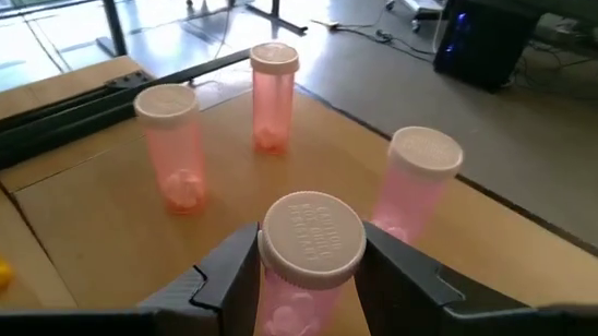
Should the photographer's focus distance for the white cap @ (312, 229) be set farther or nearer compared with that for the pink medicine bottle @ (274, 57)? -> Nearer.
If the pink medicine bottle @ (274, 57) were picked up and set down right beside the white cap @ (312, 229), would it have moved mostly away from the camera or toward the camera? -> Toward the camera.
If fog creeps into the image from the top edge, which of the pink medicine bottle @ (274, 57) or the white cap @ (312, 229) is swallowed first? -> The pink medicine bottle.
